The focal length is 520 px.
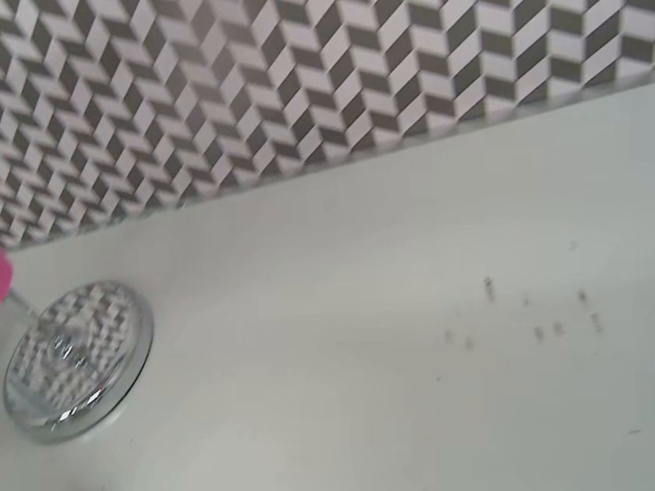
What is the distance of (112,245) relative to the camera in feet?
1.67

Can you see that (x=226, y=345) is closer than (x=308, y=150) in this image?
Yes

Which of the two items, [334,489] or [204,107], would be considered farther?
[204,107]

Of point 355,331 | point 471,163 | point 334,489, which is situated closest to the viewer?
point 334,489

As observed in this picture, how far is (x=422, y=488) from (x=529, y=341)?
0.10 metres

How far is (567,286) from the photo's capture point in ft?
1.20

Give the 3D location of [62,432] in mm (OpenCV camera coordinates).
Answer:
(-203, 135, 364)

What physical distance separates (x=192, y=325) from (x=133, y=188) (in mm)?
182

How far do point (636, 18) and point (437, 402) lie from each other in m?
0.31

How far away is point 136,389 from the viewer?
1.265ft

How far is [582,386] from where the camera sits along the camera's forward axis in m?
0.32

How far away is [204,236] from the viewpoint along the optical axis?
0.48 metres

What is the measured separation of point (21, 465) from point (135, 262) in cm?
19.6

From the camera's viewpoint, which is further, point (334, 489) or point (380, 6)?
point (380, 6)

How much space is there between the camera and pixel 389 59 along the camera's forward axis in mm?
457

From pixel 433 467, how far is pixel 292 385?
0.322 ft

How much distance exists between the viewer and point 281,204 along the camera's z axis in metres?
0.48

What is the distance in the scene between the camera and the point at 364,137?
503 mm

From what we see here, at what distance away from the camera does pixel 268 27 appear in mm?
427

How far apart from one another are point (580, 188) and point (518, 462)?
0.638 ft

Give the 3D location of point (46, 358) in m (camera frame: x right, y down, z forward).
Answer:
(-0.241, 0.092, 0.405)

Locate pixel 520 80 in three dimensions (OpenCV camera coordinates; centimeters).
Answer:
(14.8, -12.6, 47.8)

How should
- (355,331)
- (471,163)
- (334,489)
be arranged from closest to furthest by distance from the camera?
(334,489) < (355,331) < (471,163)
